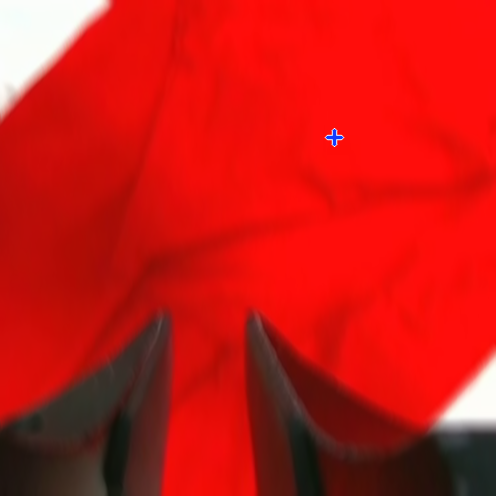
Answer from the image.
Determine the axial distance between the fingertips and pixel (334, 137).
That'd be 12.0 cm.
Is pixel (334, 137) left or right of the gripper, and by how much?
Close to 5.9 cm to the right.
